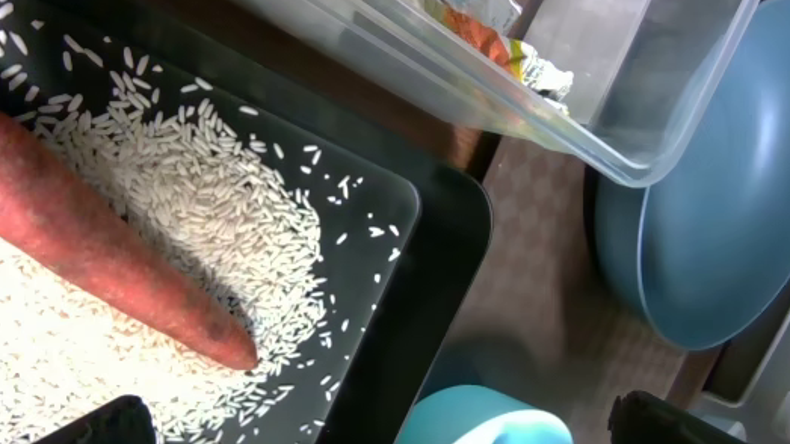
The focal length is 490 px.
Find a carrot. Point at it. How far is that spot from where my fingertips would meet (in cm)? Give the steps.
Where the fingertips would meet: pixel (373, 420), depth ≈ 9.5 cm
Carrot: pixel (71, 222), depth ≈ 14.2 cm
Ahead = object depth - fingertip depth = 14.2 - 9.5 = 4.7 cm
Right of the fingertips ≈ -8.8 cm
Down from the fingertips ≈ -4.1 cm
Straight-line distance = sqrt(ahead^2 + right^2 + down^2) = sqrt(4.7^2 + (-8.8)^2 + (-4.1)^2) = 10.8 cm
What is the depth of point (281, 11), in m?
0.169
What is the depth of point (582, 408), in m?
0.345
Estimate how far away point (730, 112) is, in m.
0.319
